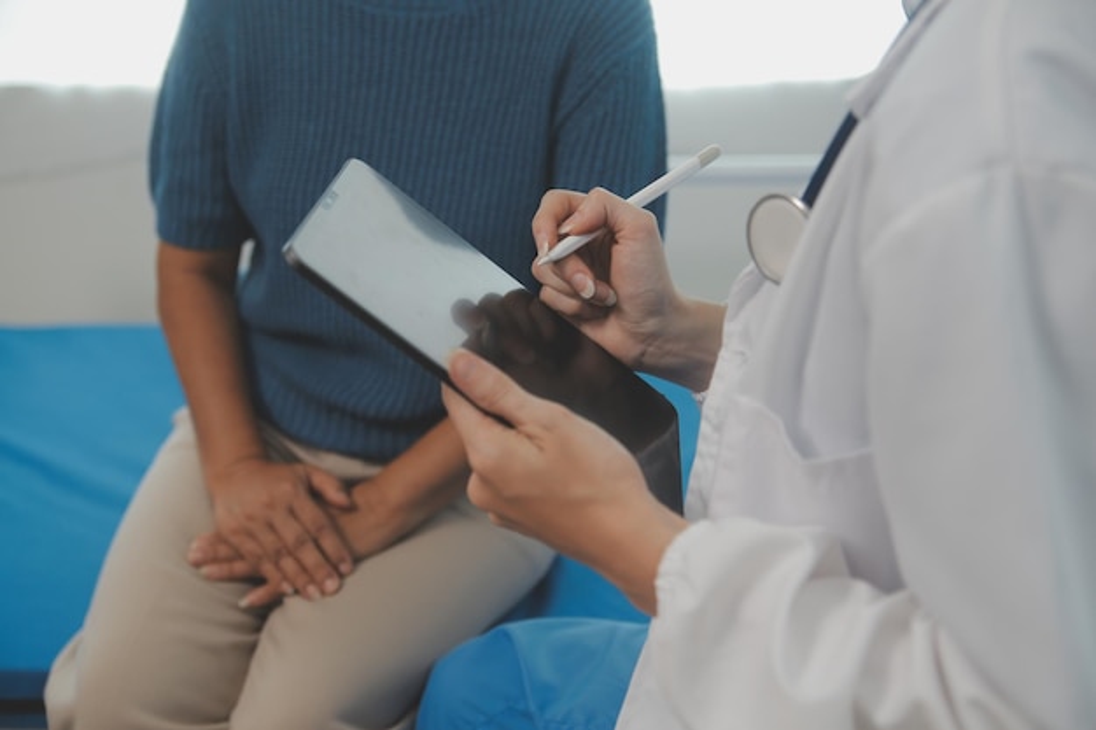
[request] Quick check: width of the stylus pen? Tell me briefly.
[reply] Around 8 mm, I'd say.
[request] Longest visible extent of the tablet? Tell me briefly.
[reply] Best guess, 237 mm.
